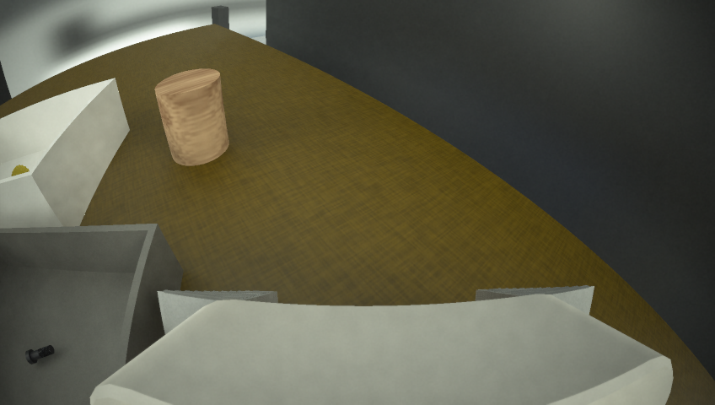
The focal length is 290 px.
<question>How far back from the lens is the cylinder at pixel (193,116)? Report lengths in cm.</question>
<answer>about 17.2 cm</answer>
<question>please estimate depth for the spot at pixel (610,189)
Report lengths in cm.</question>
<answer>about 26.9 cm</answer>
<question>Estimate the real-world distance between the spot at pixel (283,110) and the spot at pixel (319,35). Report lengths in cm.</question>
<answer>about 43.2 cm</answer>
<question>Estimate how far from the lens the spot at pixel (380,137) is. Report lengths in cm.</question>
<answer>about 25.2 cm</answer>
<question>Hey, which is nearer the camera, the spot at pixel (592,90) or the spot at pixel (319,35)?</question>
<answer>the spot at pixel (592,90)</answer>
<question>Which is nearer in depth, the spot at pixel (438,254) or the spot at pixel (283,110)?</question>
<answer>the spot at pixel (438,254)</answer>
<question>How far apart, point to point, are the spot at pixel (438,254) and the cylinder at pixel (193,116)? Report lengths in cm.</question>
<answer>about 18.3 cm</answer>
